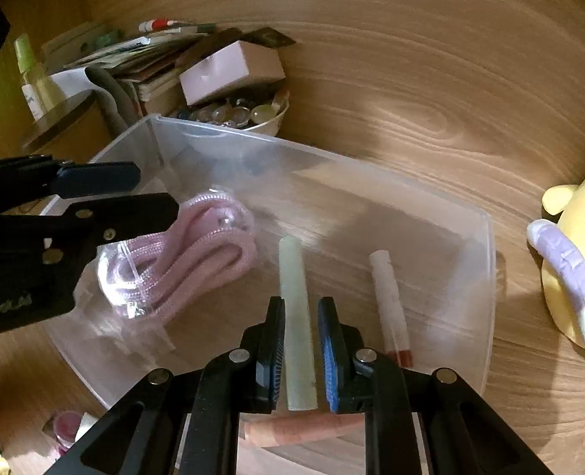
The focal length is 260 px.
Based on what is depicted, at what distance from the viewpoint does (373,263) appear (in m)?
0.17

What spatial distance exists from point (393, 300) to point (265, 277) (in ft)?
0.29

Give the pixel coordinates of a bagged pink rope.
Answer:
[176,266]

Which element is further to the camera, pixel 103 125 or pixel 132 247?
pixel 103 125

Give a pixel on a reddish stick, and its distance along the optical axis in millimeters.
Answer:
(303, 431), 108 millimeters

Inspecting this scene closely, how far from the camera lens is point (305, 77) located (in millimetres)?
228

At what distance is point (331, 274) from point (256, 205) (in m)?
0.08

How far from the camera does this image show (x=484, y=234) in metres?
0.11

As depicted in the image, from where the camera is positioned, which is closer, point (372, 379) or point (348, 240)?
point (372, 379)

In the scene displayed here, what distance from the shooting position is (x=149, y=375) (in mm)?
65

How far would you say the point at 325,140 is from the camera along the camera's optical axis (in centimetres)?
27.4

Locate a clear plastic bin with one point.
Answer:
(487, 266)

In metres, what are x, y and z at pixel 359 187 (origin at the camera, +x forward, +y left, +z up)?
(0.147, -0.039, 0.029)

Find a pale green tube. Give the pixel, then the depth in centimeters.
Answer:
[297,324], 14.5 centimeters

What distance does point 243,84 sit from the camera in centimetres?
19.5

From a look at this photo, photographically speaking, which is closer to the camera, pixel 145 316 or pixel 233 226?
pixel 145 316

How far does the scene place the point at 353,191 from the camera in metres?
0.15

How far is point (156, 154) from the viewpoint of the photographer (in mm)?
200

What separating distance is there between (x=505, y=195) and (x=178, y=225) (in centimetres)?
31.5

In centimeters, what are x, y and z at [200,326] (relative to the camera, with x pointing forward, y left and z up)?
(15.9, 6.1, -5.8)

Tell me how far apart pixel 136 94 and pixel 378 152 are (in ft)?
0.82
